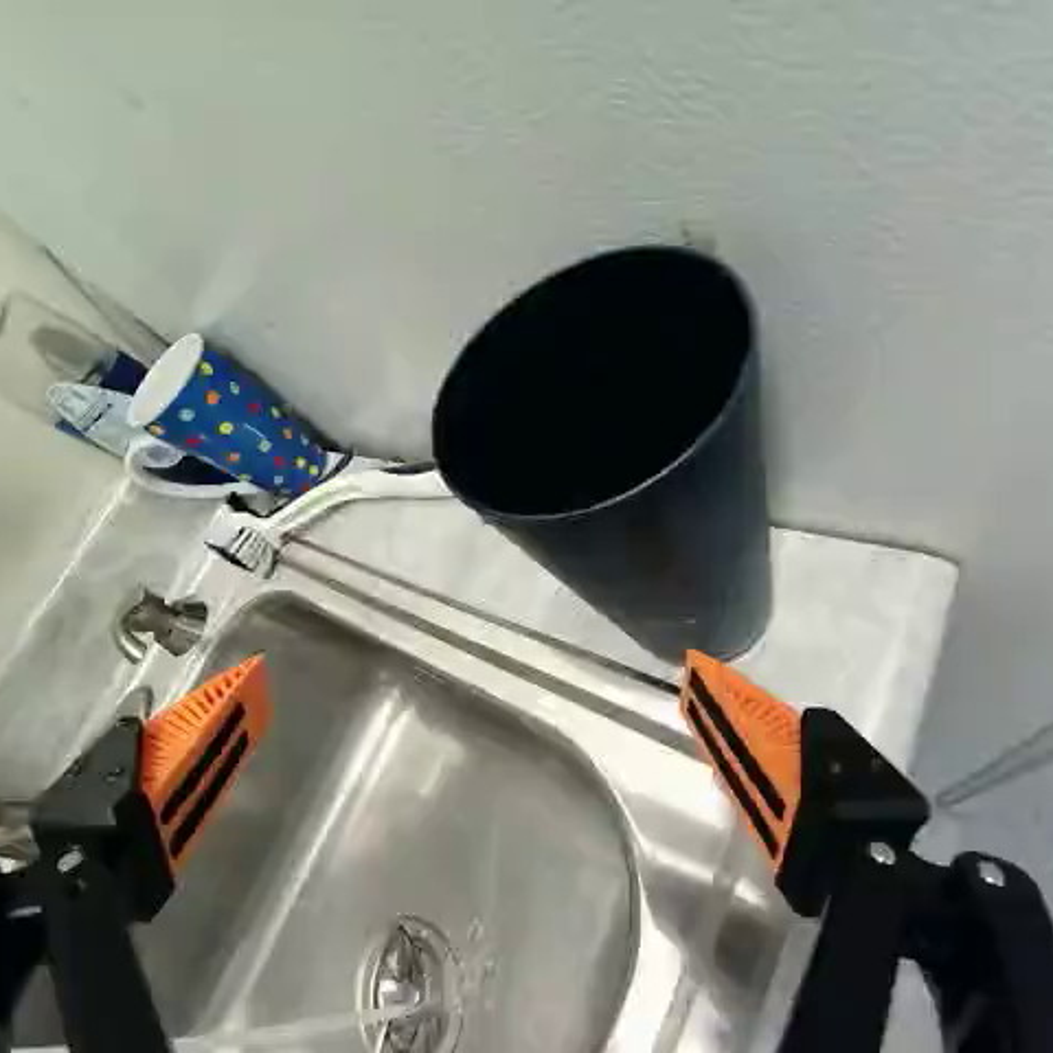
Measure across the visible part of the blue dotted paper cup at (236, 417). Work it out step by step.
Physical span ≈ 7.6 cm
Endpoints: (213, 464), (256, 380)
Span in the image = sqrt((256 - 213)^2 + (464 - 380)^2) = 94 px
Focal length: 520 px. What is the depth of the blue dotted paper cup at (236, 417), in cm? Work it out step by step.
Depth = focal length * physical span / span in the image = 520 * 7.6 / 94 = 42.0 cm
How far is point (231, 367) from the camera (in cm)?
40.7
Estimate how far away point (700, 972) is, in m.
0.20
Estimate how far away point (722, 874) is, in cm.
20.7
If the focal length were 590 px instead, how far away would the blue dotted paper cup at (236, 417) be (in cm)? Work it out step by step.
Depth = focal length * physical span / span in the image = 590 * 7.6 / 94 = 47.7 cm
